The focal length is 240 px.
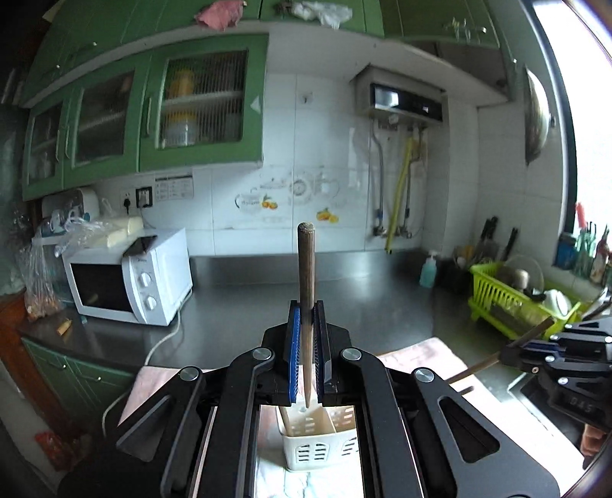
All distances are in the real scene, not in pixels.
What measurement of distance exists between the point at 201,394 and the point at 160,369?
0.55m

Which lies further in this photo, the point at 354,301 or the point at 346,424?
the point at 354,301

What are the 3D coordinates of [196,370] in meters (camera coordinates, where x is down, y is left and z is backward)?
(0.042, 0.038, -0.067)

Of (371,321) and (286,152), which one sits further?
(286,152)

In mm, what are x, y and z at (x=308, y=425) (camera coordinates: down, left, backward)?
(254, 0, -268)

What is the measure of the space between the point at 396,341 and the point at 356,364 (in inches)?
24.80

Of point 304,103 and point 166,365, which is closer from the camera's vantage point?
point 166,365

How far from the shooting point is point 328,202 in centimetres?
98.0

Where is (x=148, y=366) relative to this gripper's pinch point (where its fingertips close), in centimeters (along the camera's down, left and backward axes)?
(25.6, 39.2, -29.6)

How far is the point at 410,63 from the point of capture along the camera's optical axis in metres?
0.58

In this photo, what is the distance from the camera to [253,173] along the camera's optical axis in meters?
0.89

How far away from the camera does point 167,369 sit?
0.43 m

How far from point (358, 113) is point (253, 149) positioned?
1.873 ft

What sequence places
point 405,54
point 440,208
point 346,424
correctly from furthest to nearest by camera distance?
point 440,208 > point 405,54 > point 346,424

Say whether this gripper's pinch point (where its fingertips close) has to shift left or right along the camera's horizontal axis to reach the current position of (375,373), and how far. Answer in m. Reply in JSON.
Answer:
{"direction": "right", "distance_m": 0.022}

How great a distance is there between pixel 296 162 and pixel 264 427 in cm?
88.2

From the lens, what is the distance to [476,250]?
94.3cm

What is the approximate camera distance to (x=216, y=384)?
68 mm

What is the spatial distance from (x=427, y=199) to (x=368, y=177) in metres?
0.33

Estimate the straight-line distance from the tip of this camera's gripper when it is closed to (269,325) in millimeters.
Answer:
602

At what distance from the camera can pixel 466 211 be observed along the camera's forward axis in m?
0.94

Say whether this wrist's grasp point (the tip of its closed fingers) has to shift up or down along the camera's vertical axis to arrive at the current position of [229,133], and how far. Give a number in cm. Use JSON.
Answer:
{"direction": "up", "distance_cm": 36.2}

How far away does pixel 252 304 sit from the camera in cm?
80.9

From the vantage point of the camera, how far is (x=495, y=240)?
845 millimetres

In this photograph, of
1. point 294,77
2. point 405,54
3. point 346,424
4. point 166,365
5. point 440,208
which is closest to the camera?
point 346,424

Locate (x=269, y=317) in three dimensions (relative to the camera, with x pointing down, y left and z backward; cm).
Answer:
(22.5, 12.5, -73.5)

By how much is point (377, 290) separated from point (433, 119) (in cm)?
75.8
